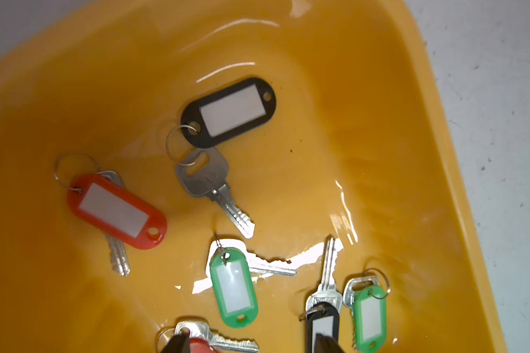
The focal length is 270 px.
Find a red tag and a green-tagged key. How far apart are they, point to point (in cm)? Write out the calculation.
Red tag: pixel (102, 204), depth ≈ 13.0 cm
Green-tagged key: pixel (228, 266), depth ≈ 14.7 cm
Offset in the image plane ≈ 6.8 cm
Depth offset = 14.7 - 13.0 = 1.7 cm
Straight-line distance = √(offset in the image plane² + depth offset²) = √(6.8² + 1.7²) = 7.0 cm
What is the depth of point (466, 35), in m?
0.148
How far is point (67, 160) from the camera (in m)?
0.124
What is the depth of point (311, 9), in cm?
9.0
